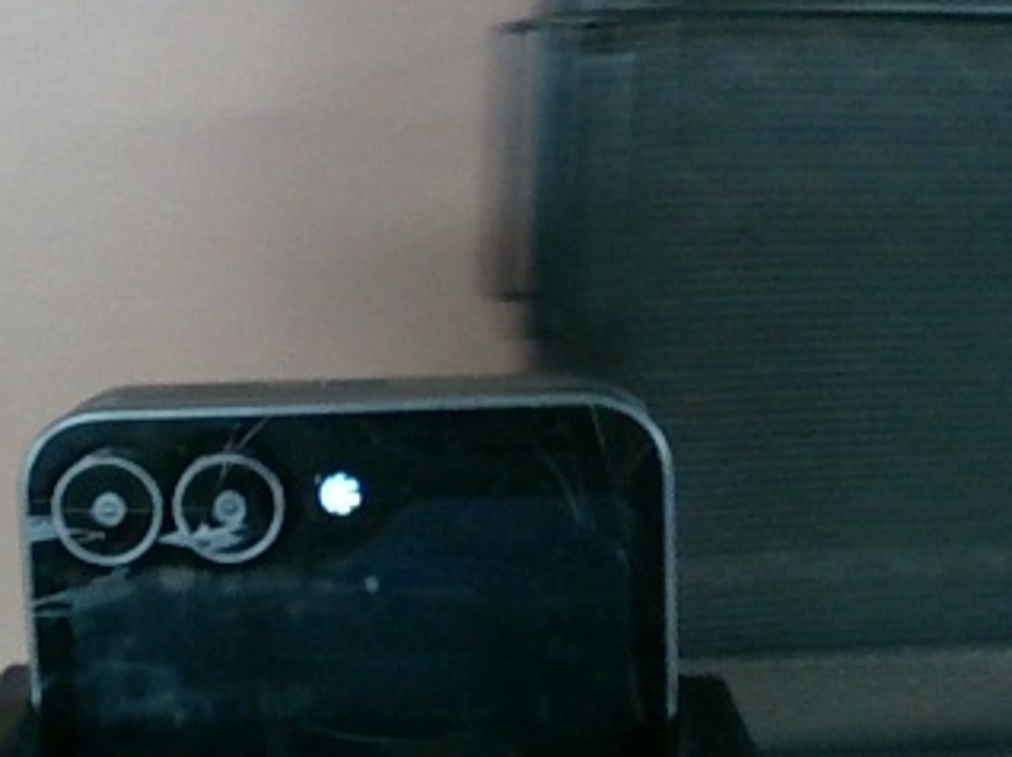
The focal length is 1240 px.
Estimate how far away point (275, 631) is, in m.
0.14
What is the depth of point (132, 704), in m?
0.14
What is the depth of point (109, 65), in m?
0.39
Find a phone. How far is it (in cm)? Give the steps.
Position in the image: (354, 621)
Edge pixels: (39, 714), (672, 704)
Size in pixels = √((672 - 39)² + (714 - 704)²) = 633 px
Actual size ≈ 7.2 cm
Distance = focal length · actual size / size in pixels = 1240 · 7.2 / 633 = 14.1 cm
